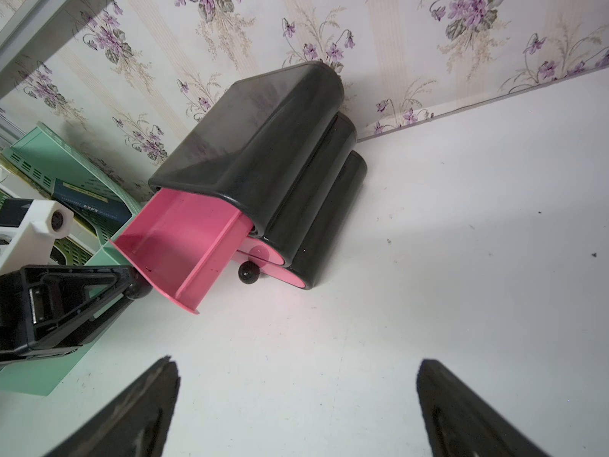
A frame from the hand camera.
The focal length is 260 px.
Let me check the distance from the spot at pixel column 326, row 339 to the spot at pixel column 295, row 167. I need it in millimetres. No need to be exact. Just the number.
185
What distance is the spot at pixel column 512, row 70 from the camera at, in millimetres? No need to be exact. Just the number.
402
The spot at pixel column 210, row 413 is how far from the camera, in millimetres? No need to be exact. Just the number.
305
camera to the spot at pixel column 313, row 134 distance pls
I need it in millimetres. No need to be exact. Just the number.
271
